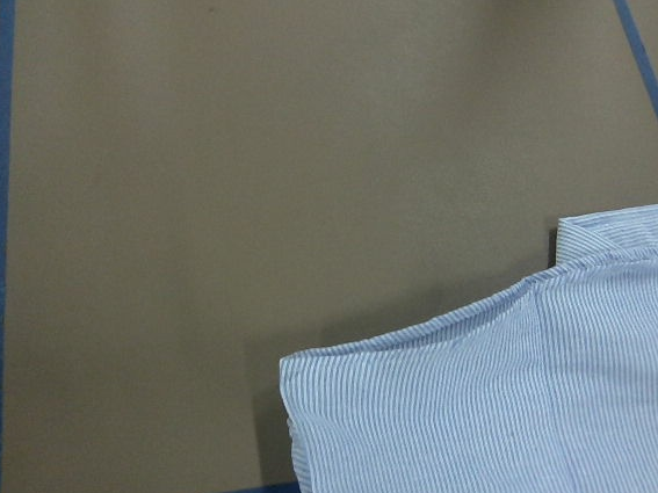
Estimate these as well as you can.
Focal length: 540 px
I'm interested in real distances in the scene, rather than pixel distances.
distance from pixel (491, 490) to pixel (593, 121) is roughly 0.226 meters
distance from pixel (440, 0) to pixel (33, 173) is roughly 0.266 meters
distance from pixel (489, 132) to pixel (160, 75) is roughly 0.194 meters
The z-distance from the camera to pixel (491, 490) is 0.248 meters.
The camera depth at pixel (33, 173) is 0.284 meters.
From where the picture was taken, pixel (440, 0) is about 0.353 meters away.
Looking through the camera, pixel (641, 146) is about 0.332 meters away.
